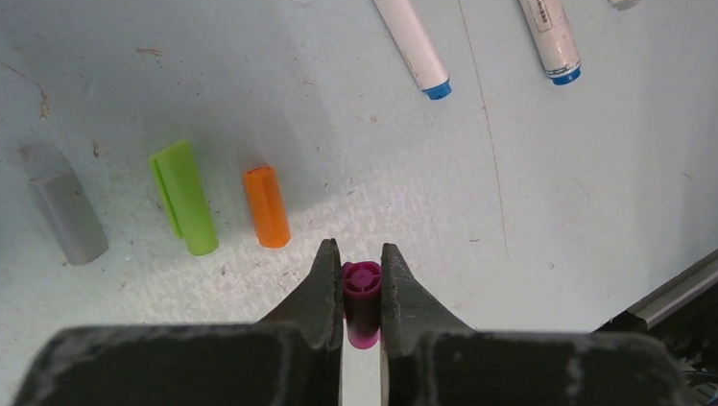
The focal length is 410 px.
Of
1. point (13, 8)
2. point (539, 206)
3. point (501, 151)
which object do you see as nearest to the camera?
point (13, 8)

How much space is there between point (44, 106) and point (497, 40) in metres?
0.174

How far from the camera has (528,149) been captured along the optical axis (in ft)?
0.679

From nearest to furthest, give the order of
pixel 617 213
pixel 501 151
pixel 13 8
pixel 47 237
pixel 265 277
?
1. pixel 13 8
2. pixel 47 237
3. pixel 265 277
4. pixel 501 151
5. pixel 617 213

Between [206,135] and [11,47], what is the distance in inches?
2.32

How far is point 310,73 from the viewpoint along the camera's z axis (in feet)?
0.517

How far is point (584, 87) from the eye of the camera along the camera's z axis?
0.684 ft

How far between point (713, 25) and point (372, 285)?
26.5 cm

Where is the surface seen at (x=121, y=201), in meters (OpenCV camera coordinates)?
(-0.084, -0.001, 0.147)

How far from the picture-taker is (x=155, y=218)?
0.153 m

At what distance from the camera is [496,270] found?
0.734 feet

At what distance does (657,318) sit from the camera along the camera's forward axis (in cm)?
28.7

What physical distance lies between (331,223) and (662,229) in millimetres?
236

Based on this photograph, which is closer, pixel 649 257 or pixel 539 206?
pixel 539 206

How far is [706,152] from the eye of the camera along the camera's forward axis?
263 millimetres

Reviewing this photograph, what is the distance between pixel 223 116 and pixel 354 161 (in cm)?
5.5

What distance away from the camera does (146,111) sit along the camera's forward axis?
0.465ft

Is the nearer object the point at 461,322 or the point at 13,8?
the point at 461,322

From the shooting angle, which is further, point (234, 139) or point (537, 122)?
point (537, 122)

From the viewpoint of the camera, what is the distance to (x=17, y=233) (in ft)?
0.456

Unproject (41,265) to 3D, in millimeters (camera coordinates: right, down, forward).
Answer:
(-109, 21, 144)

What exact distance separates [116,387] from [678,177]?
32.3cm

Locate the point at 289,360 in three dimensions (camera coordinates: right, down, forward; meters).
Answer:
(-0.007, 0.017, 0.044)
